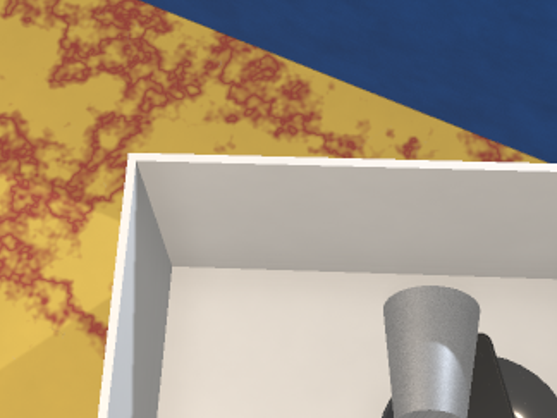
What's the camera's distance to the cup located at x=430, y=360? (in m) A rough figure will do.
1.3 m

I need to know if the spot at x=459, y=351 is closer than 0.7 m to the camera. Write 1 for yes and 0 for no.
0

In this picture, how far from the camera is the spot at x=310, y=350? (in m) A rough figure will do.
1.4 m

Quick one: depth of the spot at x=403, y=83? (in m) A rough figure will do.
1.8 m

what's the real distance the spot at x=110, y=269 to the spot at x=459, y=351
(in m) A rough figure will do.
0.4 m

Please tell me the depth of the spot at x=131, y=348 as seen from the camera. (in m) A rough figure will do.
1.3 m

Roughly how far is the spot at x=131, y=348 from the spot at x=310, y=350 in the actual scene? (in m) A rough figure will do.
0.2 m

